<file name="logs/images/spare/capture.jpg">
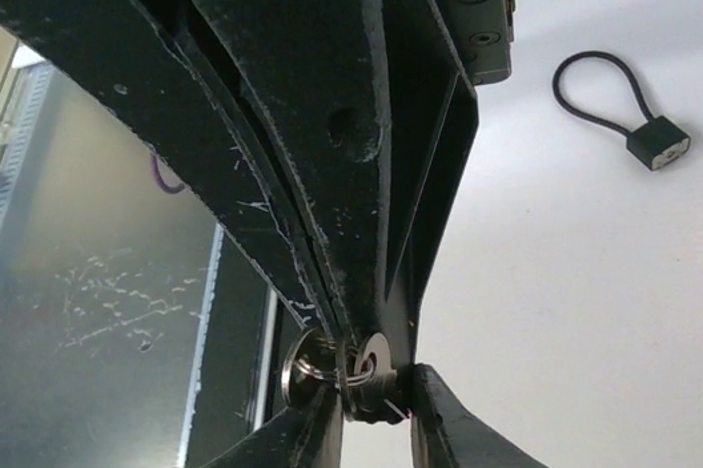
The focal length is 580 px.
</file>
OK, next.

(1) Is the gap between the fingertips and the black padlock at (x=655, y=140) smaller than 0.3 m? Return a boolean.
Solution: False
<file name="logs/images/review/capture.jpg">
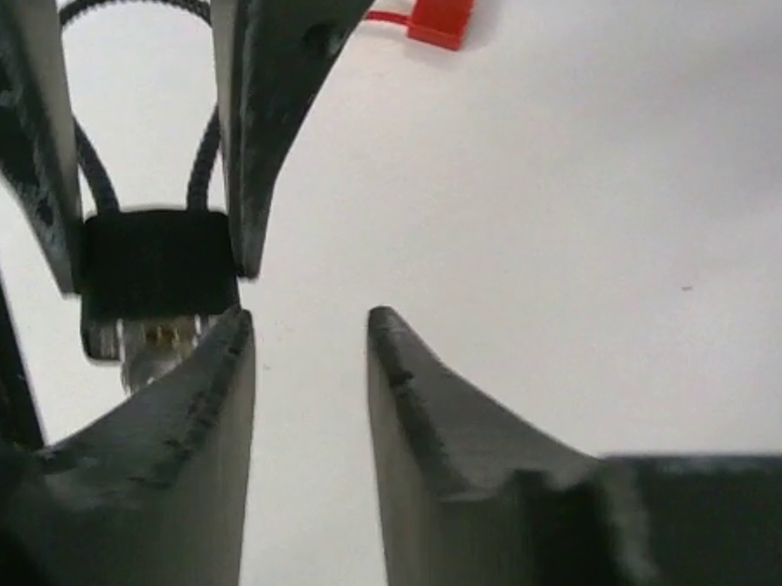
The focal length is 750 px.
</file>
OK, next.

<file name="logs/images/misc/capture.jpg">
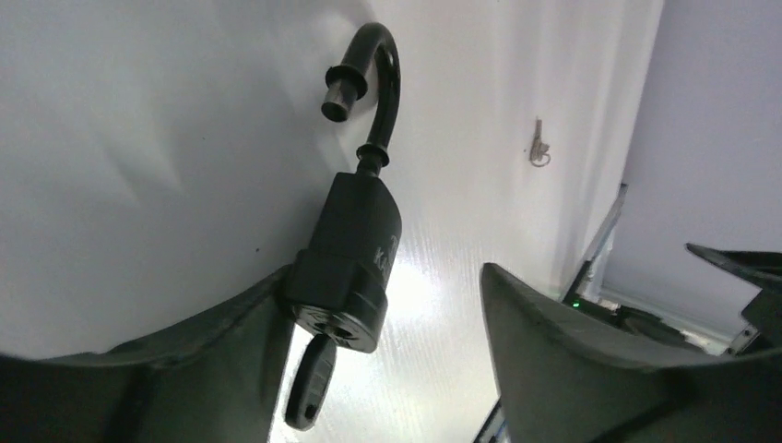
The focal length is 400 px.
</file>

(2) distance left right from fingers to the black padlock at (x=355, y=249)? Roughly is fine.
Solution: 0.01 m left
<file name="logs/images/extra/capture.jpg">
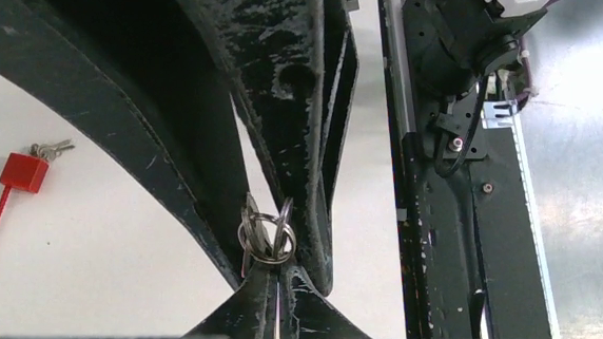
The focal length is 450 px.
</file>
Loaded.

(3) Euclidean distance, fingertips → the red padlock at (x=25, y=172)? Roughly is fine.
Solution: About 0.37 m
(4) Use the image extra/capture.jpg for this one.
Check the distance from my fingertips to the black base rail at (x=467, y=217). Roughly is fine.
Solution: About 0.36 m
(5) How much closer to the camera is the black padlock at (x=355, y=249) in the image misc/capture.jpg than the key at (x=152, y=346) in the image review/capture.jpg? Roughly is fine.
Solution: 0.03 m
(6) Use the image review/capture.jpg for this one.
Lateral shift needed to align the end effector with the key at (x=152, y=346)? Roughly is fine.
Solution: 0.03 m left
